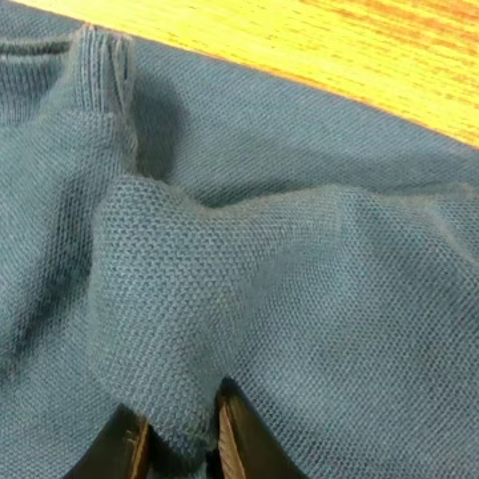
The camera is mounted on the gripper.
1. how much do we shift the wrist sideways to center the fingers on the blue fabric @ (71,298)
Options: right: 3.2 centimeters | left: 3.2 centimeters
left: 3.2 centimeters
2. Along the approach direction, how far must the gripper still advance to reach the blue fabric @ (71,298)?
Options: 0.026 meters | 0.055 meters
0.026 meters
